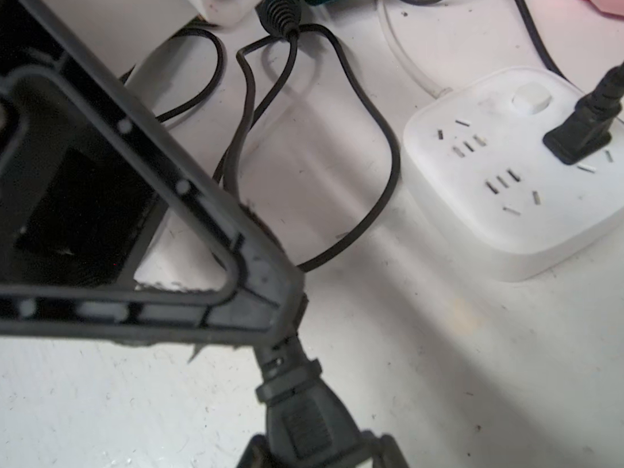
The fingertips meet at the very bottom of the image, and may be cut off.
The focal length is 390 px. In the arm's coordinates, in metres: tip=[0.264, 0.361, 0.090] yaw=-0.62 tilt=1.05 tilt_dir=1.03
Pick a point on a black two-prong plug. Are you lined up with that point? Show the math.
Black two-prong plug: at (311, 419)
Going straight down, the gripper lands at: (324, 455)
Error right in the picture ≈ -0.002 m
Error up in the picture ≈ 0.006 m
Picture right, in the arm's axes = (cos(yaw), sin(yaw)) = (cos(-0.62), sin(-0.62)) = (0.814, -0.581)
Picture up, in the arm's axes = (-sin(yaw), cos(yaw)) = (0.581, 0.814)
Move = error right × picture right + error up × picture up = -0.002 × (0.814, -0.581) + 0.006 × (0.581, 0.814) = (0.002, 0.006) m
New position = tip + move = (0.264, 0.361) + (0.002, 0.006) = (0.266, 0.367) m
Distance to move = √(0.002² + 0.006²) = 0.006 m
Lined up (within 0.02 m)? 0.006 < 0.02, so yes
